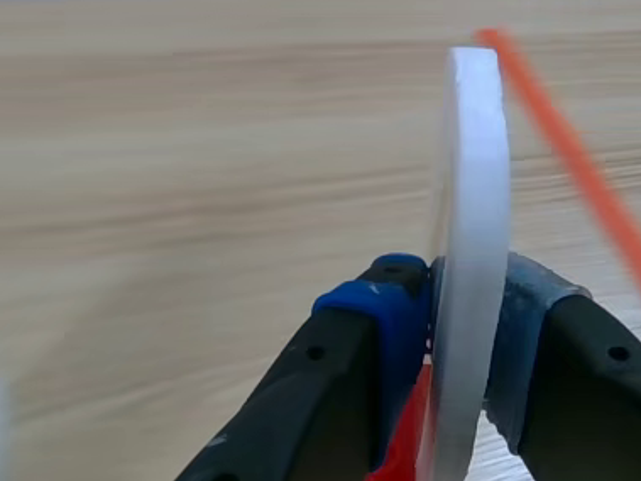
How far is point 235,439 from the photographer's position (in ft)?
0.298

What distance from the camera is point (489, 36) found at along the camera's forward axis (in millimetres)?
456

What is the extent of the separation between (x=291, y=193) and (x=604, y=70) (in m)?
0.246

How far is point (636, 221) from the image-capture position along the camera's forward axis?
0.335 m

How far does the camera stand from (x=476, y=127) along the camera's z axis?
112 millimetres

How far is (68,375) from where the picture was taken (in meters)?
0.266

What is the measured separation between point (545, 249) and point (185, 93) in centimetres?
21.9

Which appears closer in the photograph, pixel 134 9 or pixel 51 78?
pixel 51 78

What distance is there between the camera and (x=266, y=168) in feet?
1.153

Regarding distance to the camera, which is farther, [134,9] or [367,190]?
[134,9]

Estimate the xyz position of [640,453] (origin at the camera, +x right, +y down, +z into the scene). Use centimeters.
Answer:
(4.6, 3.1, 9.1)

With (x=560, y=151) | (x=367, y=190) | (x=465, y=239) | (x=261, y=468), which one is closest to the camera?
(x=261, y=468)

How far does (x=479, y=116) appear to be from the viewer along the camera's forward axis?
0.114 metres

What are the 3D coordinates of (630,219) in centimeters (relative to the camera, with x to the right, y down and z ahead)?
(16.4, -1.1, 33.6)

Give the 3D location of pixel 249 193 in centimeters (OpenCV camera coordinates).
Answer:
(-3.4, -2.3, 33.8)

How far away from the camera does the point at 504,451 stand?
245 millimetres

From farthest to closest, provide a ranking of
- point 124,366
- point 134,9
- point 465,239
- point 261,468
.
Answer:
point 134,9, point 124,366, point 465,239, point 261,468

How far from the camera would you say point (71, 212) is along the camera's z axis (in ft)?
1.064

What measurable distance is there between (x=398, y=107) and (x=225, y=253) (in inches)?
5.79

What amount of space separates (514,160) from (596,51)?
14.9 centimetres

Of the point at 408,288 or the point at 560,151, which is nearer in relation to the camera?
the point at 408,288

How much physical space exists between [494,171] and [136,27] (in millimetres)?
379

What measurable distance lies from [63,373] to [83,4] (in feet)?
0.925
